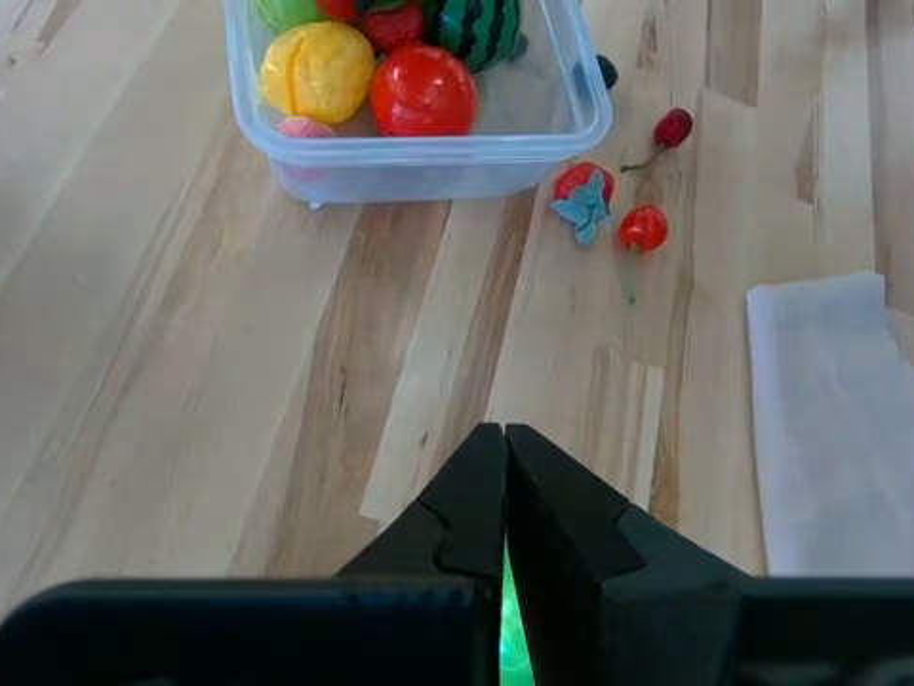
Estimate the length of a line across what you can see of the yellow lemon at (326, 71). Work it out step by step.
Actual span: about 5.3 cm
Edge pixels: (265, 58), (369, 81)
Span in the image = sqrt((369 - 265)^2 + (81 - 58)^2) = 107 px
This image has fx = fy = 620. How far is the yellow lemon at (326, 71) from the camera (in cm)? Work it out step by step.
Distance = focal length * actual span / span in the image = 620 * 5.3 / 107 = 30.7 cm
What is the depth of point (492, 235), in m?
0.325
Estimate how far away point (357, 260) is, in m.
0.303
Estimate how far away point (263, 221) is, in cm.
29.8
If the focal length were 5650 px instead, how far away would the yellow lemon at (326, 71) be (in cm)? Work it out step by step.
Distance = focal length * actual span / span in the image = 5650 * 5.3 / 107 = 279.9 cm
